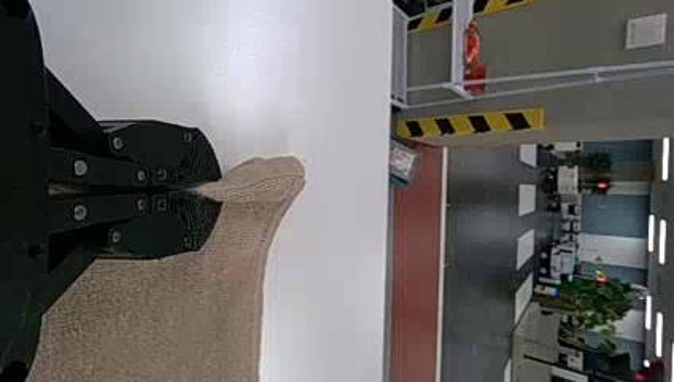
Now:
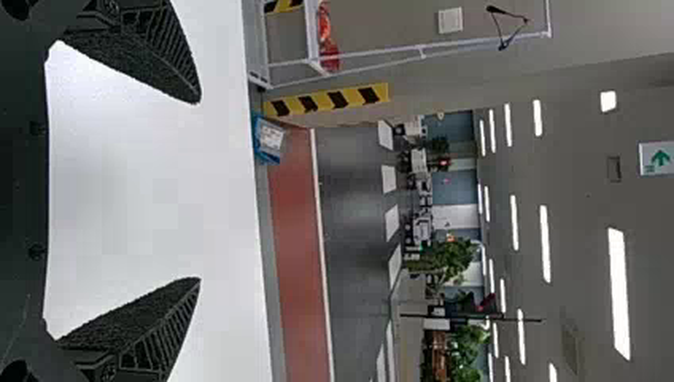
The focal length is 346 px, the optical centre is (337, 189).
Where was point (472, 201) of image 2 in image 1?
[639, 235]
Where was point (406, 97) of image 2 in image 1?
[566, 126]
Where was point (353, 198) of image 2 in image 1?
[483, 220]
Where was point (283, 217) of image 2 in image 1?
[405, 238]
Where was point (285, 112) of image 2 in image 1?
[419, 133]
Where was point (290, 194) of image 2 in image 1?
[414, 215]
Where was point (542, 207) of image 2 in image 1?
out of view
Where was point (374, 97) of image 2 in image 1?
[523, 124]
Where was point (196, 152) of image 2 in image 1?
[329, 287]
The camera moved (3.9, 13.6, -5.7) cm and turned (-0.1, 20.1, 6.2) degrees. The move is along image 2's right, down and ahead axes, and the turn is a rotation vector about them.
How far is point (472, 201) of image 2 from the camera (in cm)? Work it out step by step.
In image 1: (639, 235)
Lens distortion: small
Without the rotation = (639, 235) rotated by (0.1, -20.1, -6.2) degrees = (472, 205)
Disparity in y = 205 - 201 = 4 px, too small to triangulate
Estimated depth ~ 1106.6 cm
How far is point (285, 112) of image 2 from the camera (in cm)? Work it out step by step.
In image 1: (419, 133)
Lens distortion: small
Without the rotation = (419, 133) rotated by (0.1, -20.1, -6.2) degrees = (290, 132)
Disparity in y = 132 - 112 = 20 px
Pixels from centre = 132 - 189 = -57 px
Depth = (focal length * move down - pixels from centre * move ahead) / disparity = (346 * 13.6 - (-57) * (-5.7)) / 20 = (4705.6 - 324.9) / 20 = 4380.7 / 20 = 219.0 cm
